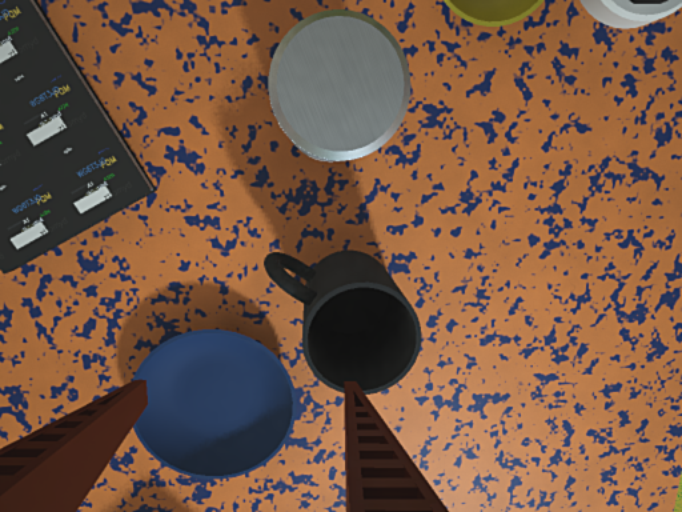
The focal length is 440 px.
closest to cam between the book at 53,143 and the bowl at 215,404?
book
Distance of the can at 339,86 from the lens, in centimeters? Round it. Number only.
20
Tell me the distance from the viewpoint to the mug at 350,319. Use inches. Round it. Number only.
14
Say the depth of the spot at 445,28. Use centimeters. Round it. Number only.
31
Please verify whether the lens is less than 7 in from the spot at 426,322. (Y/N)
N
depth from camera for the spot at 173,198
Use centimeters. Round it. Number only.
32
